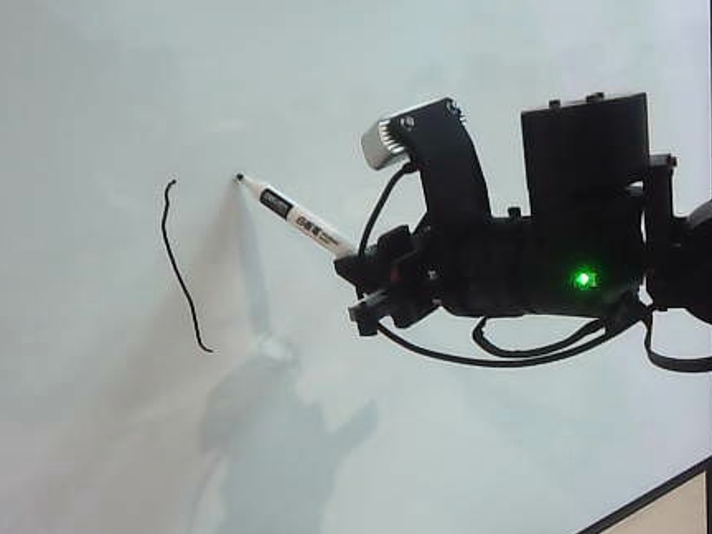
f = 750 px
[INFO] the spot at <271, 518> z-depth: 63 cm
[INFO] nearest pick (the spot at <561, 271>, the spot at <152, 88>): The spot at <561, 271>
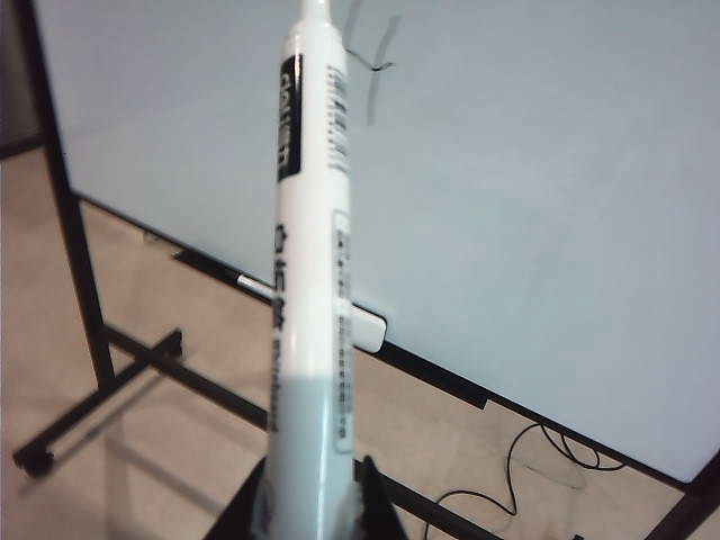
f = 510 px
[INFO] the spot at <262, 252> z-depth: 86 cm
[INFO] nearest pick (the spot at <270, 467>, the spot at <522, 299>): The spot at <270, 467>
